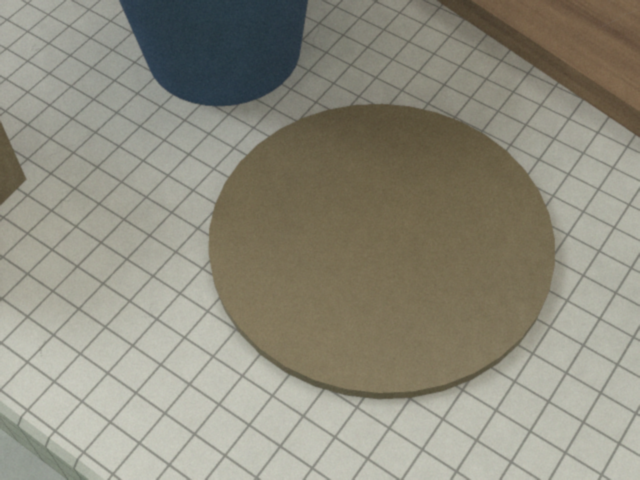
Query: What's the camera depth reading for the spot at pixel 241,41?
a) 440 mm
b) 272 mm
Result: b) 272 mm
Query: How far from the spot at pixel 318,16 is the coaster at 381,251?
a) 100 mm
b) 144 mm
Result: a) 100 mm
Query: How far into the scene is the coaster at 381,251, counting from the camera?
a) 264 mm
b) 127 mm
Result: a) 264 mm
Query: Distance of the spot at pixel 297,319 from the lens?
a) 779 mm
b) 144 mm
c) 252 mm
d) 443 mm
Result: c) 252 mm
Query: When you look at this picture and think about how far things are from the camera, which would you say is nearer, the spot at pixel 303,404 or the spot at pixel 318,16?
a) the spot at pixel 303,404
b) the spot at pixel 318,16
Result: a) the spot at pixel 303,404
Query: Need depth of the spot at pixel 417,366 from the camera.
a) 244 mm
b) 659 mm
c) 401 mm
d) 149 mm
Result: a) 244 mm
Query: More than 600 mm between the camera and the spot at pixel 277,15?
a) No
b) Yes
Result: a) No
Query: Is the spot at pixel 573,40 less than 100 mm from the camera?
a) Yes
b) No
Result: b) No
